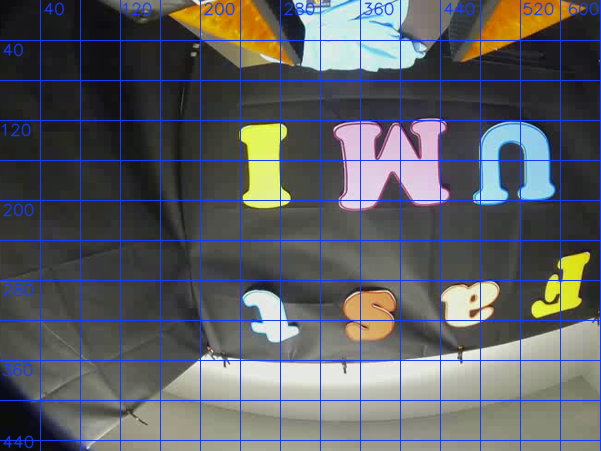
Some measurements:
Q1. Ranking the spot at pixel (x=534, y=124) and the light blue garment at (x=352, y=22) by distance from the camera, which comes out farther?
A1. the spot at pixel (x=534, y=124)

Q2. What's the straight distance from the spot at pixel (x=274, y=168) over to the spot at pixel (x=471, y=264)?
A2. ~781 millimeters

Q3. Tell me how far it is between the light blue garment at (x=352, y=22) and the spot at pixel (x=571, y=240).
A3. ~1186 millimeters

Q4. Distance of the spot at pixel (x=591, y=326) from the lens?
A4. ~1012 millimeters

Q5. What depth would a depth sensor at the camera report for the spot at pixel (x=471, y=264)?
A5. ~947 millimeters

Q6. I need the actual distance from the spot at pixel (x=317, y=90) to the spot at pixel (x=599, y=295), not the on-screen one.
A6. ~1658 millimeters

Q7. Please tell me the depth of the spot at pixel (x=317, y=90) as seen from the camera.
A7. ~836 millimeters

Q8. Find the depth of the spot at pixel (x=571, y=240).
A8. ~833 millimeters

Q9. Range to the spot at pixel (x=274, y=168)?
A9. ~941 millimeters

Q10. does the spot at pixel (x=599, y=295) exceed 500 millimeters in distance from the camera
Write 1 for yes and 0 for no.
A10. 1

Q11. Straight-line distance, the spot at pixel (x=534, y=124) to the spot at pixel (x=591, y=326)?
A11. ~1410 millimeters

